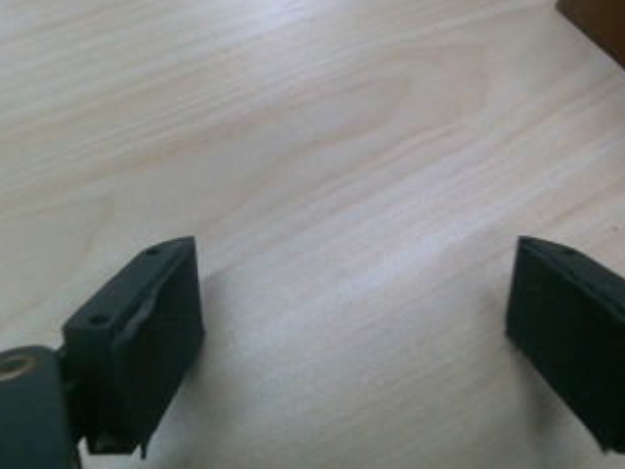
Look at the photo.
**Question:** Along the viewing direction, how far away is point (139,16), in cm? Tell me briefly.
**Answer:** 15.2 cm from the camera.

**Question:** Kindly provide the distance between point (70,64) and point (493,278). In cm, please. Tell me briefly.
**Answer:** They're about 14.8 cm apart.

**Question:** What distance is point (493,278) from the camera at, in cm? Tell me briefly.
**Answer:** 11.1 cm, roughly.

